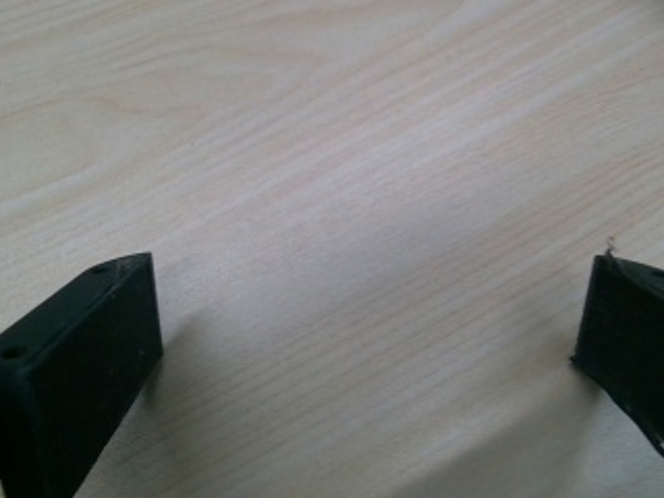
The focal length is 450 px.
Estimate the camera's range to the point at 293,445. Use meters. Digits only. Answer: 0.093
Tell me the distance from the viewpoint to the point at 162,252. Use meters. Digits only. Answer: 0.112
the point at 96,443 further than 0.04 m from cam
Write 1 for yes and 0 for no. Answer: 1
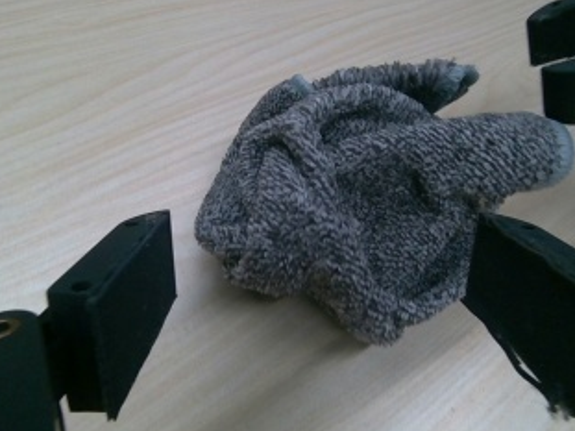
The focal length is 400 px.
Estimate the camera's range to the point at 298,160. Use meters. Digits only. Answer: 0.133
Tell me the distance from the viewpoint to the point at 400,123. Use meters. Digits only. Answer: 0.147
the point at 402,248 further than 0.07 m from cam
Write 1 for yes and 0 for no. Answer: 1
